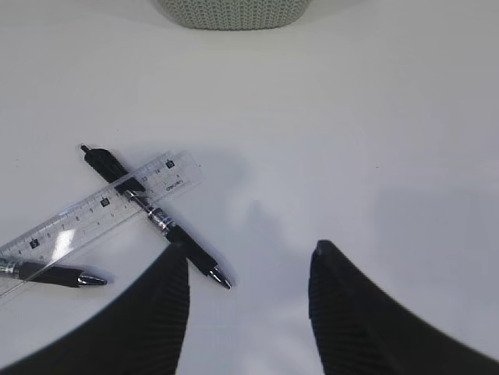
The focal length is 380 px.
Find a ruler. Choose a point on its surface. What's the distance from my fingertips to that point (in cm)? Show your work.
Where the fingertips would meet: at (247, 253), depth ≈ 12.1 cm
Ruler: at (165, 177), depth ≈ 26.6 cm
Ahead = object depth - fingertip depth = 26.6 - 12.1 = 14.5 cm
Right of the fingertips ≈ -5.8 cm
Down from the fingertips ≈ -2.2 cm
Distance = √(ahead² + right² + down²) = √(14.5² + (-5.8)² + (-2.2)²) = 15.8 cm
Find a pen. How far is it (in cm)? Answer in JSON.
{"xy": [101, 159], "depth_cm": 27.0}
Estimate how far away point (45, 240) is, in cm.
24.9
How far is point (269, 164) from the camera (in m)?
0.28
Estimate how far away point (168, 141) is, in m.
0.29
